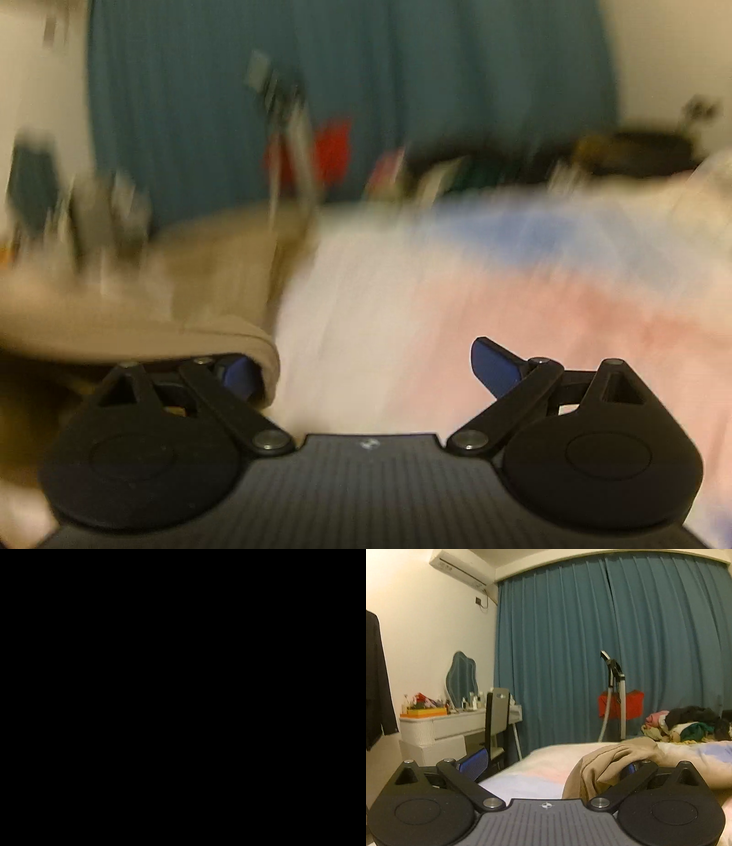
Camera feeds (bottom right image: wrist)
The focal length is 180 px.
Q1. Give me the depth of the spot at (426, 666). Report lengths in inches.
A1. 53.6

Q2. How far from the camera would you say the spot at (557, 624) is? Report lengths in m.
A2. 1.837

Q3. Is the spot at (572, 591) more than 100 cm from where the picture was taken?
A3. Yes.

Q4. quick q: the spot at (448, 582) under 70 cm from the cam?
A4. No.

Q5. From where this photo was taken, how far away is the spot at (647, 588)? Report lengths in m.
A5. 1.429

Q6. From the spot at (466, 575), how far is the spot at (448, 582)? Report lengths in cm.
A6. 24.3

